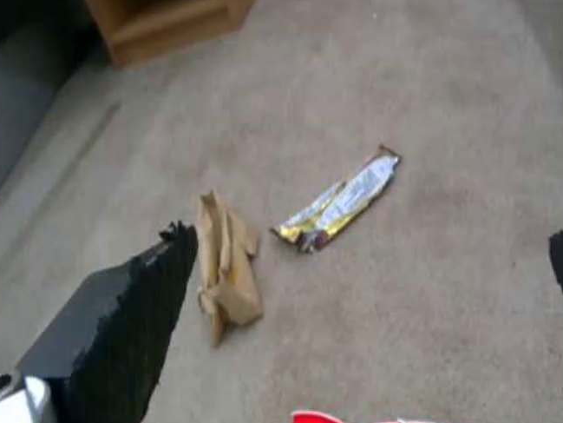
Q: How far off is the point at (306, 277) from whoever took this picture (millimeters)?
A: The camera is 533 mm from the point at (306, 277).
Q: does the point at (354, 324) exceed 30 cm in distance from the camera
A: yes
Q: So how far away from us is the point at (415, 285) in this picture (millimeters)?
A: The point at (415, 285) sits about 464 mm away.
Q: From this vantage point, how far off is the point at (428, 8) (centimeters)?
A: It's about 91.0 cm away.
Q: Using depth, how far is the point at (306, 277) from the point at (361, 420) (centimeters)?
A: That's roughly 17.3 cm.
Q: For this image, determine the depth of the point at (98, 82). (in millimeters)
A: It's 1306 mm away.
